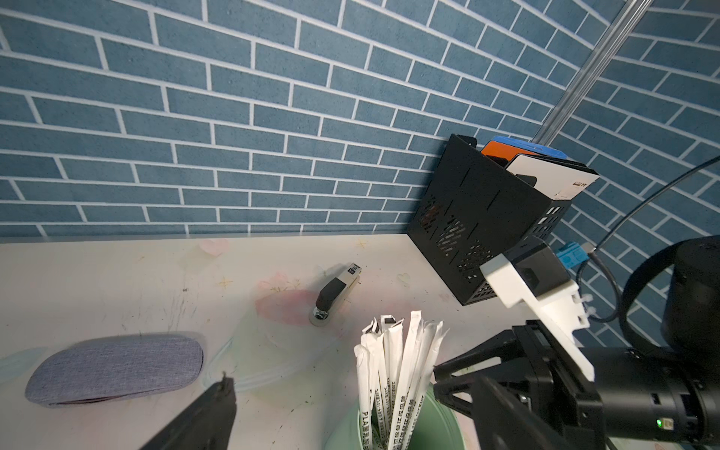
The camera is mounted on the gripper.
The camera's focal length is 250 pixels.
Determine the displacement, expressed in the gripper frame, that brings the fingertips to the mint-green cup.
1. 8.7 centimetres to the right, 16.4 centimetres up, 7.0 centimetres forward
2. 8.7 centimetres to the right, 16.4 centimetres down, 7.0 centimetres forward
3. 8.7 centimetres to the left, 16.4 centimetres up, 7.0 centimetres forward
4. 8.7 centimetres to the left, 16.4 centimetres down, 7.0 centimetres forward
2. 8.7 centimetres to the right, 16.4 centimetres down, 7.0 centimetres forward

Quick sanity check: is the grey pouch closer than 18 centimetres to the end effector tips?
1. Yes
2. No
2. No

